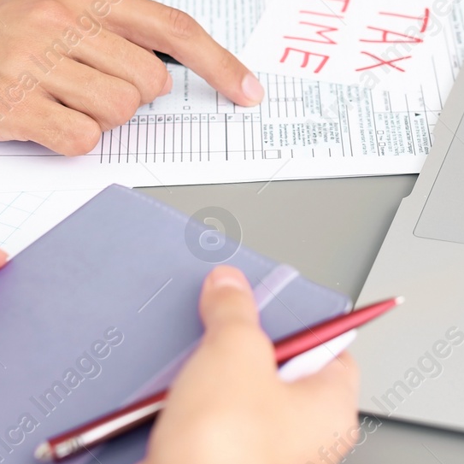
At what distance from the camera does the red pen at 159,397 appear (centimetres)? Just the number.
63.2
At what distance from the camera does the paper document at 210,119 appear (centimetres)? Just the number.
79.5
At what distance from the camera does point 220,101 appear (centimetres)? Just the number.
80.4
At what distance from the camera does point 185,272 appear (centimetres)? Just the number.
68.6
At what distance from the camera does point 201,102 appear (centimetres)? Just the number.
80.5
